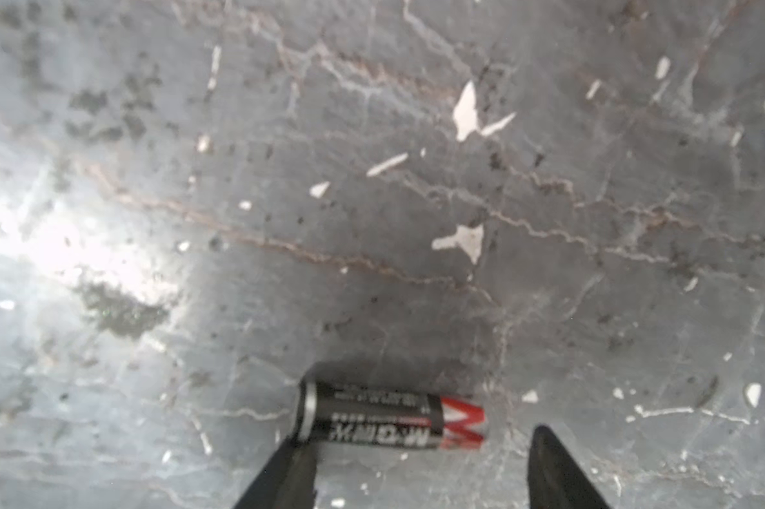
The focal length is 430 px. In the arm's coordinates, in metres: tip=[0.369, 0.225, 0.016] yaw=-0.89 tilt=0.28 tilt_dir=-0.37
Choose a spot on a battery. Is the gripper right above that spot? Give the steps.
Battery: at (340, 412)
Going straight down, the gripper lands at: (419, 440)
Error right in the picture ≈ -0.017 m
Error up in the picture ≈ 0.010 m
Picture right, in the arm's axes = (cos(yaw), sin(yaw)) = (cos(-0.89), sin(-0.89)) = (0.629, -0.777)
Picture up, in the arm's axes = (-sin(yaw), cos(yaw)) = (0.777, 0.629)
Move = error right × picture right + error up × picture up = -0.017 × (0.629, -0.777) + 0.010 × (0.777, 0.629) = (-0.003, 0.019) m
Target = tip + move = (0.369, 0.225) + (-0.003, 0.019) = (0.366, 0.244) m
Distance to move = √((-0.003)² + 0.019²) = 0.019 m
Lined up (within 0.02 m)? 0.019 < 0.02, so yes
